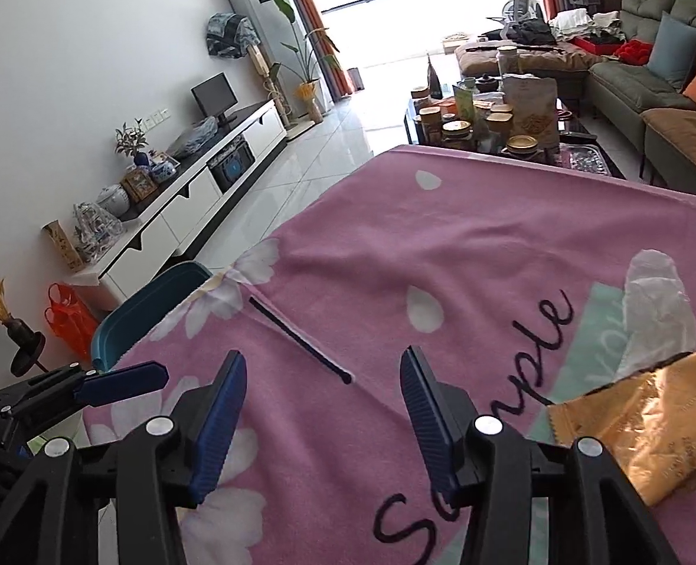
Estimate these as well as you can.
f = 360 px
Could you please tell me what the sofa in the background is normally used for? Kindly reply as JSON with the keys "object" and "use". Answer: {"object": "sofa", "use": "sitting and relaxing"}
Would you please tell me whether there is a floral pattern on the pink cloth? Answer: Yes, the pink cloth has pale flowers and petals on it.
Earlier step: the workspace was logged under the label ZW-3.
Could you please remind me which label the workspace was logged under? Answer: The workspace was logged under the label ZW-3.
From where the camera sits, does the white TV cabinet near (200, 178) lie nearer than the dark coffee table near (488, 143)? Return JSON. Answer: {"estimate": false}
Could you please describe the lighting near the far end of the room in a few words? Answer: Very bright, overexposed daylight
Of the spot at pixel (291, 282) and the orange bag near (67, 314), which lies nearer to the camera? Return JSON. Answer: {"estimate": "spot at pixel (291, 282)"}
